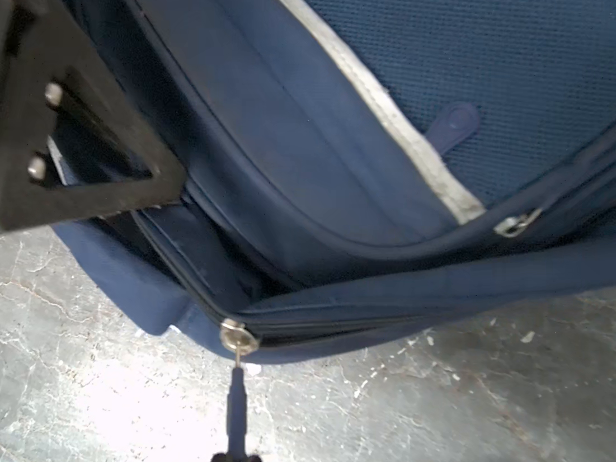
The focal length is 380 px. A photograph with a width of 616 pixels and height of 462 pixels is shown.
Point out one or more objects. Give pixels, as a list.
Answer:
- slider (238, 336)

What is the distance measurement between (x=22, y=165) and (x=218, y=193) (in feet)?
0.243

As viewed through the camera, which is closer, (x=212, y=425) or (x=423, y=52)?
(x=423, y=52)

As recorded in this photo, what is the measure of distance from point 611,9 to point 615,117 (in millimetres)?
33

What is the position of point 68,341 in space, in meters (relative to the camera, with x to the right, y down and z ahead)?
(-0.151, 0.065, 0.209)

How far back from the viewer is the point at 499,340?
0.711ft

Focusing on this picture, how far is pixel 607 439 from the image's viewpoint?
211 mm

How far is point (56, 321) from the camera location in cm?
21.1

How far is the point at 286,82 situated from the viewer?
0.155m

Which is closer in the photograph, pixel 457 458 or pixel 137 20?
pixel 137 20

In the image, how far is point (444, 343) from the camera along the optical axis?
216 millimetres

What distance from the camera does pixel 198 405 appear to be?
206mm

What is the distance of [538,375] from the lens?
0.704 ft

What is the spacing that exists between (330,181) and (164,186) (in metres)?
0.066

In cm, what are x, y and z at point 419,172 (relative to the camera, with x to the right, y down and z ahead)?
(3.9, -2.0, 15.1)

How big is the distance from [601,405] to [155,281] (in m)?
0.226

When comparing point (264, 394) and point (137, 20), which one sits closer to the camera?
point (137, 20)

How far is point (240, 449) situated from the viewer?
3.54 inches
